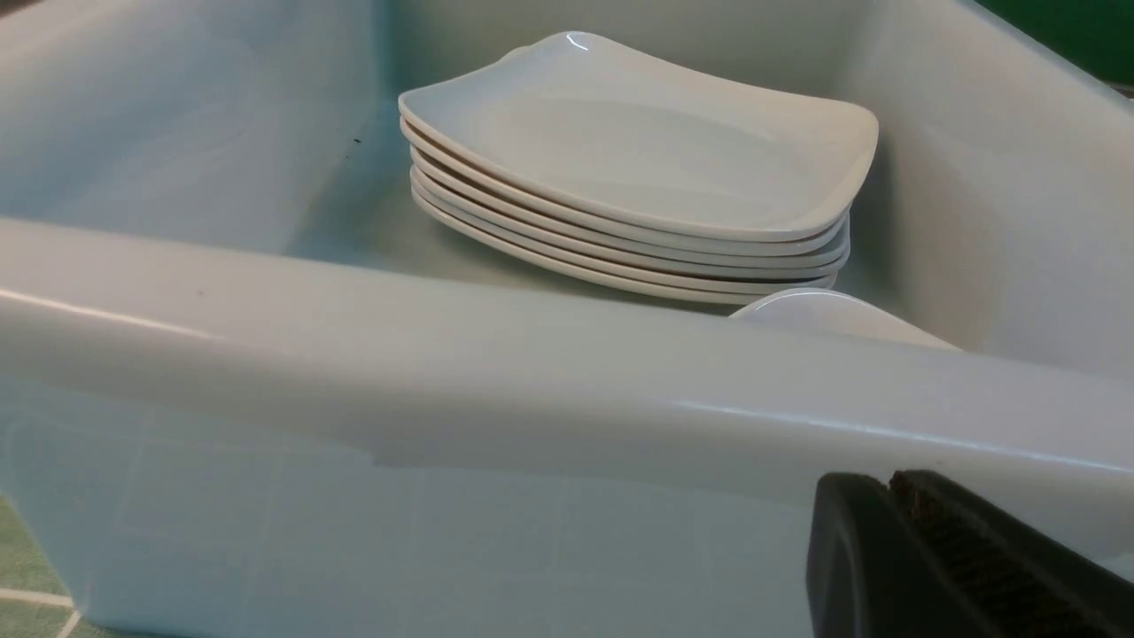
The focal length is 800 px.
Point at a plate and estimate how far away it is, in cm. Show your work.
Position in the image: (671, 149)
Endpoints: (439, 83), (854, 194)
Size in pixels = √((854 - 439)² + (194 - 83)²) = 430 px
Physical size ≈ 24.3 cm
Depth = focal length × physical size / size in pixels = 800 × 24.3 / 430 = 45.2 cm
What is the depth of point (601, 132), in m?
0.47
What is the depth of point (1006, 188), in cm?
38.2
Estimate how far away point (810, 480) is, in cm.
14.7
